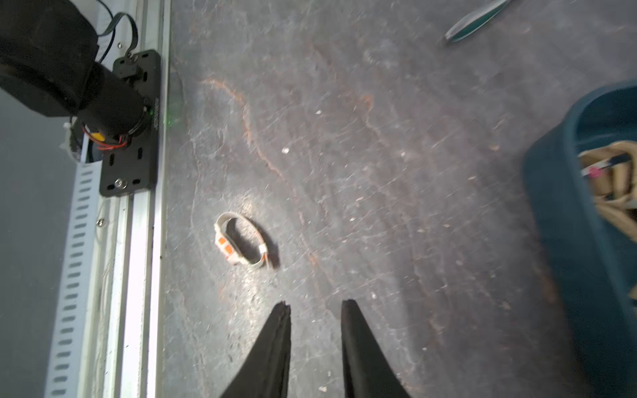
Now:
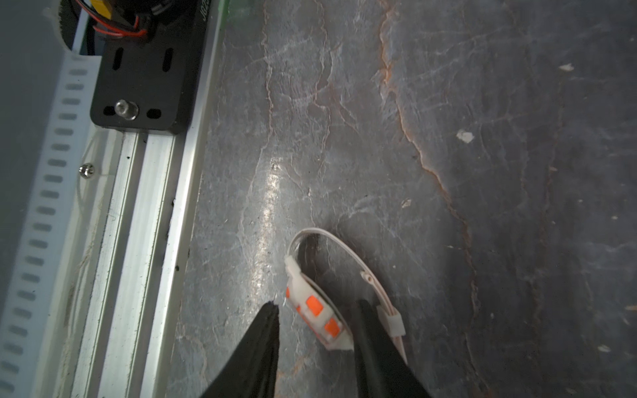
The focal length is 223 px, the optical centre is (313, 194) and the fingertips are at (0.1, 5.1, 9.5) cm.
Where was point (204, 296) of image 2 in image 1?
[177, 265]
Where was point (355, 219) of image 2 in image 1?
[245, 201]
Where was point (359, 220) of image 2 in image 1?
[247, 201]
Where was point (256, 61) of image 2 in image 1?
[187, 142]
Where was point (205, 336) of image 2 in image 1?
[181, 285]
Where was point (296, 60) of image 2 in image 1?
[206, 137]
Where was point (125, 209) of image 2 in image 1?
[126, 238]
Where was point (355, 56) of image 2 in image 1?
[233, 128]
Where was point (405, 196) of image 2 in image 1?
[265, 183]
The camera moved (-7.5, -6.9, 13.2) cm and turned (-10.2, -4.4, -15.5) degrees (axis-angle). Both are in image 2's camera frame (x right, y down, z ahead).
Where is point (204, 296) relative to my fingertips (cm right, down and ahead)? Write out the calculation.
In image 1: (177, 265)
Lens distortion: small
With the camera's turn undone = (177, 265) rotated by (10.2, 4.4, 15.5) degrees = (195, 188)
Shift in y = 188 − 296 = -108 px
Pixels from centre = 188 − 194 = -6 px
Depth = (focal length × move down − pixels from centre × move ahead) ÷ shift = (223 × (-6.9) − (-6) × 13.2) ÷ (-108) = (-1538.7 − (-79.2)) ÷ (-108) = -1459.5 ÷ (-108) = 13.5 cm
Right of the camera ≈ -6.6 cm
Down from the camera ≈ 5.7 cm
Offset = (right, down, depth) − fingertips = (-6.6, 5.7, 13.5) − (0.1, 5.1, 9.5) = (-6.7, 0.6, 4.0) cm
Would the fingertips close on that exact spot? no
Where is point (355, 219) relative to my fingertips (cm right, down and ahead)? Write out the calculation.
In image 1: (245, 201)
Lens distortion: small
With the camera's turn undone = (245, 201) rotated by (10.2, 4.4, 15.5) degrees = (268, 146)
Shift in x = 268 − 355 = -87 px
Pixels from centre = 268 − 313 = -45 px
Depth = (focal length × move right − pixels from centre × move ahead) ÷ shift = (223 × (-7.5) − (-45) × 13.2) ÷ (-87) = (-1672.5 − (-594)) ÷ (-87) = -1078.5 ÷ (-87) = 12.4 cm
Right of the camera = (x − centre x) × depth ÷ focal length = (355 − 313) × 12.4 ÷ 223 = 2.3 cm
Down from the camera = (y − centre y) × depth ÷ focal length = (219 − 194) × 12.4 ÷ 223 = 1.4 cm
Offset = (right, down, depth) − fingertips = (2.3, 1.4, 12.4) − (0.1, 5.1, 9.5) = (2.2, -3.7, 2.9) cm
Would the fingertips close on that exact spot? no
